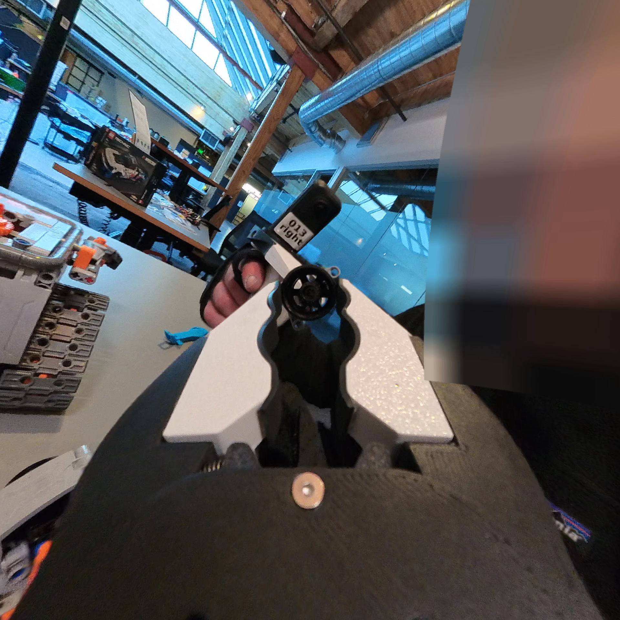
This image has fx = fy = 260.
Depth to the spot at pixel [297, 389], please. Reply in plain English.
Approximately 40cm.
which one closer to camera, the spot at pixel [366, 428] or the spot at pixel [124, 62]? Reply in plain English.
It's the spot at pixel [366, 428].
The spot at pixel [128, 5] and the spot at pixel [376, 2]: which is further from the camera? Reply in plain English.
The spot at pixel [128, 5] is further.
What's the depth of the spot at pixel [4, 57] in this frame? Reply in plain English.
Maybe 304cm.
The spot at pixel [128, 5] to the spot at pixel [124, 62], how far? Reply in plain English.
Somewhere around 82cm.
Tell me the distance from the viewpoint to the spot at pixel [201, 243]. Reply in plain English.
Somewhere near 157cm.
